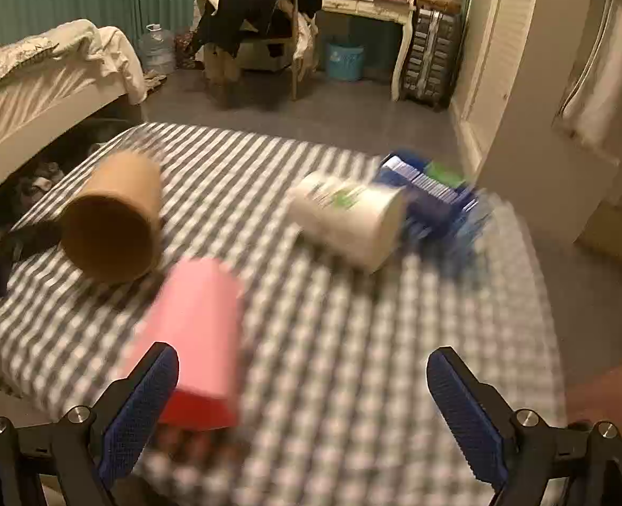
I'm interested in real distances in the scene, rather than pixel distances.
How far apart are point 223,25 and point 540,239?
5.883 ft

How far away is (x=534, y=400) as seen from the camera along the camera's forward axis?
19.6cm

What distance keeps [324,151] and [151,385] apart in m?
0.370

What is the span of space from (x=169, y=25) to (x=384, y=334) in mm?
3546

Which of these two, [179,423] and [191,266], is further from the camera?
[191,266]

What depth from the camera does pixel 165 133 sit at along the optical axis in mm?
421

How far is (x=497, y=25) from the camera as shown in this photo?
118.5cm

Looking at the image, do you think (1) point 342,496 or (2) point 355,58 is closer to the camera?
(1) point 342,496

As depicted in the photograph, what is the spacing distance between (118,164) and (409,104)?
2.233m

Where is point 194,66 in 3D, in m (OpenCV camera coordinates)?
(-0.978, -1.578, 2.327)

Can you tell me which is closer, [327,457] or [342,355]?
[327,457]

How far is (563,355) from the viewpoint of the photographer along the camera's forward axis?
2.602ft

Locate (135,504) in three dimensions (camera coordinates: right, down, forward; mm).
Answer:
(-102, 148, 129)

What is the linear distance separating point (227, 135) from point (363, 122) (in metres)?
1.479

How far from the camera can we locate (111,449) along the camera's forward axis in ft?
0.188

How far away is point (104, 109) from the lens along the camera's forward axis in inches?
56.57

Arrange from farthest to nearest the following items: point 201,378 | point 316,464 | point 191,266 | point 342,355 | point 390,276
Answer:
point 390,276, point 342,355, point 191,266, point 316,464, point 201,378

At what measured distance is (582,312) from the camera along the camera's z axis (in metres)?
0.910

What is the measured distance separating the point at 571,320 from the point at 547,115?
0.738m

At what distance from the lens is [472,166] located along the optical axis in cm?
131.0

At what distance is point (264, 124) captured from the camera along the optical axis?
1600 millimetres

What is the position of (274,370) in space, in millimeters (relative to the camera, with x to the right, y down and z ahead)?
(-24, 78, 207)

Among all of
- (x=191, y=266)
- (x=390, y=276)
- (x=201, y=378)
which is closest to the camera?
(x=201, y=378)
